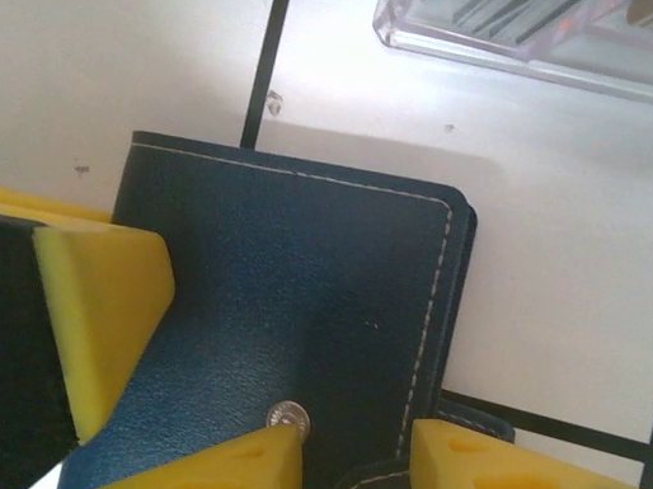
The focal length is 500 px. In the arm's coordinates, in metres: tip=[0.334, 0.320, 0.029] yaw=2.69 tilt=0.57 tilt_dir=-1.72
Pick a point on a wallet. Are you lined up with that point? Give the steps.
Wallet: at (319, 273)
Spot straight below the gripper: (362, 441)
Error right in the image ≈ -0.007 m
Error up in the image ≈ 0.033 m
Image right, in the arm's axes = (cos(yaw), sin(yaw)) = (cos(2.69), sin(2.69)) = (-0.900, 0.436)
Image up, in the arm's axes = (-sin(yaw), cos(yaw)) = (-0.436, -0.900)
Move = error right · image right + error up · image up = -0.007 · (-0.900, 0.436) + 0.033 · (-0.436, -0.900) = (-0.008, -0.033) m
New position = tip + move = (0.334, 0.320) + (-0.008, -0.033) = (0.326, 0.287) m
Length of the move = √((-0.008)² + (-0.033)²) = 0.034 m
Lined up (within 0.02 m)? 0.034 ≥ 0.02, so no
